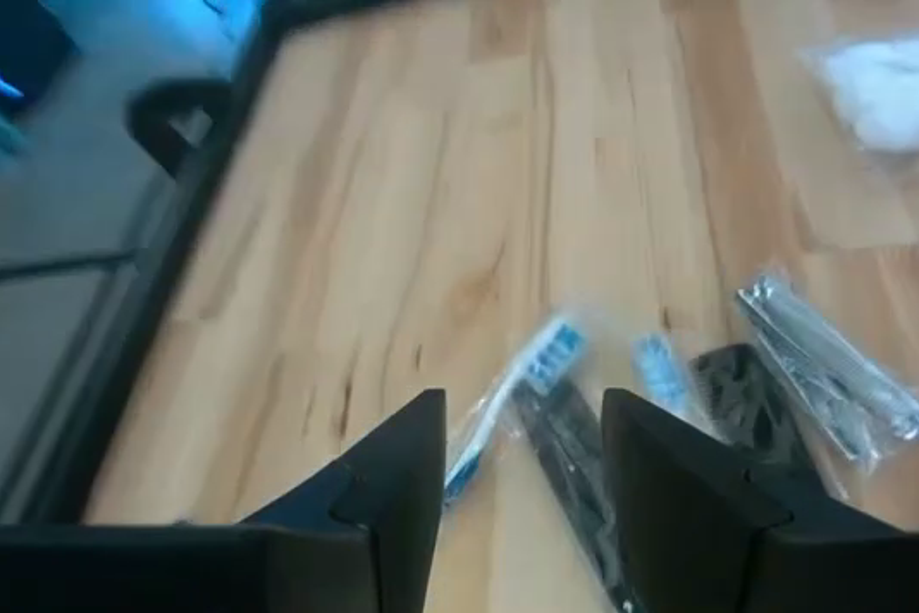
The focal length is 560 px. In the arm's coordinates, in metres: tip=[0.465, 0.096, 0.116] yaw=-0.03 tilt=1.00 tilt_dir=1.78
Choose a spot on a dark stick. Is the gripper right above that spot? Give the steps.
Dark stick: at (573, 457)
Where the gripper would land: (625, 544)
Gap right in the image ≈ -0.015 m
Gap up in the image ≈ 0.035 m
Image right, in the arm's axes = (cos(yaw), sin(yaw)) = (cos(-0.03), sin(-0.03)) = (1.000, -0.030)
Image up, in the arm's axes = (-sin(yaw), cos(yaw)) = (0.030, 1.000)
Move = gap right × image right + gap up × image up = -0.015 × (1.000, -0.030) + 0.035 × (0.030, 1.000) = (-0.014, 0.035) m
Goal = tip + move = (0.465, 0.096) + (-0.014, 0.035) = (0.451, 0.131) m
Distance to move = √((-0.014)² + 0.035²) = 0.038 m
Lined up (within 0.02 m)? 0.038 ≥ 0.02, so no
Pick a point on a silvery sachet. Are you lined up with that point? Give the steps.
Silvery sachet: at (832, 365)
Where the gripper would land: (625, 544)
Gap right in the image ≈ 0.085 m
Gap up in the image ≈ 0.056 m
Image right, in the arm's axes = (cos(yaw), sin(yaw)) = (cos(-0.03), sin(-0.03)) = (1.000, -0.030)
Image up, in the arm's axes = (-sin(yaw), cos(yaw)) = (0.030, 1.000)
Move = gap right × image right + gap up × image up = 0.085 × (1.000, -0.030) + 0.056 × (0.030, 1.000) = (0.087, 0.053) m
Goal = tip + move = (0.465, 0.096) + (0.087, 0.053) = (0.552, 0.149) m
Distance to move = √(0.087² + 0.053²) = 0.102 m
Lined up (within 0.02 m)? 0.102 ≥ 0.02, so no
